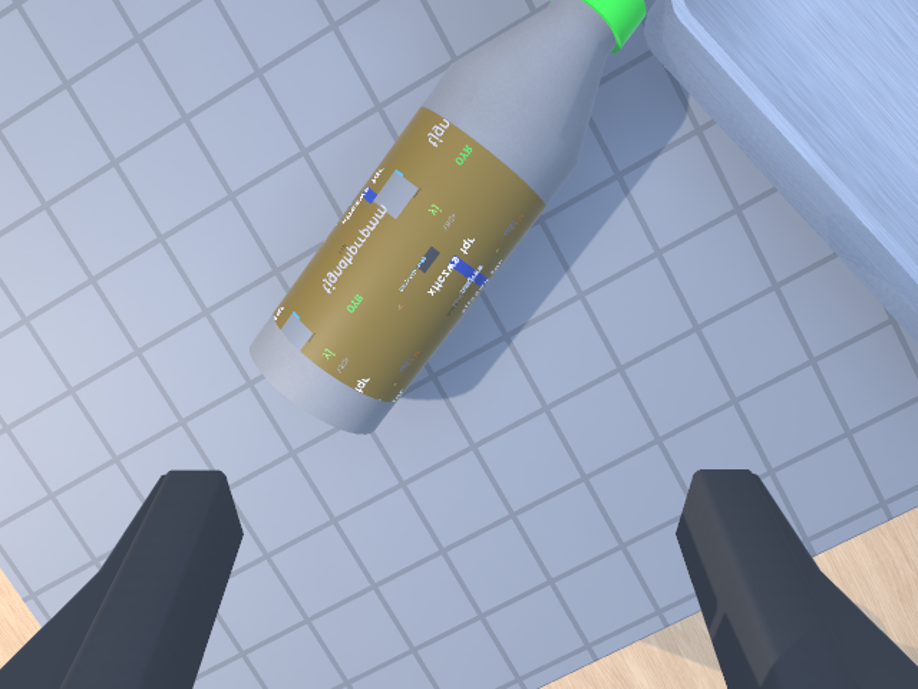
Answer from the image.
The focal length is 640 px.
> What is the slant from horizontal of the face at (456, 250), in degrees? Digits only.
27
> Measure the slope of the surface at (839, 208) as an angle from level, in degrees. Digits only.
89
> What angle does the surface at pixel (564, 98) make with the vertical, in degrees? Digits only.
54
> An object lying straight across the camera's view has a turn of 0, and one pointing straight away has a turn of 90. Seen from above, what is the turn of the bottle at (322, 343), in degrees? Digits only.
53
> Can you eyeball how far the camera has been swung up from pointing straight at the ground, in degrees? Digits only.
9
